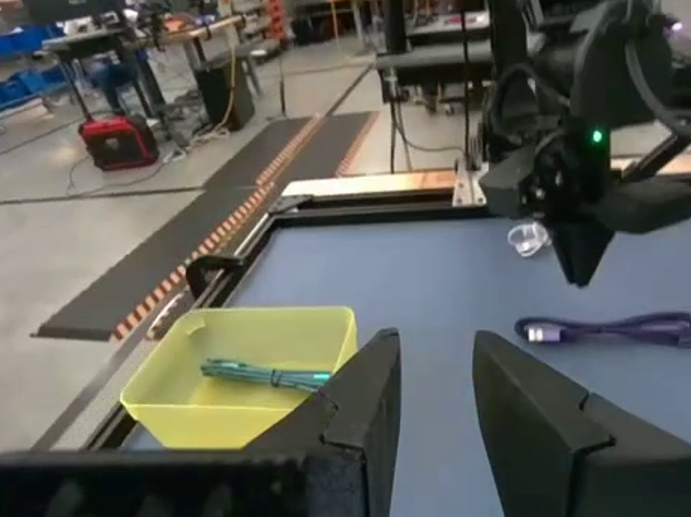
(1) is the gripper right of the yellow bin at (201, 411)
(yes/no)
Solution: yes
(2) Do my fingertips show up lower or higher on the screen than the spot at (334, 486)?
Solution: higher
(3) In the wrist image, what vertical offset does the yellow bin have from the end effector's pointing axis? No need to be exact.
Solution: down: 189mm
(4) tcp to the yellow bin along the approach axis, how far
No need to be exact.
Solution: approximately 229mm
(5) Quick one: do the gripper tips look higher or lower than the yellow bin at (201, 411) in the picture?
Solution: higher
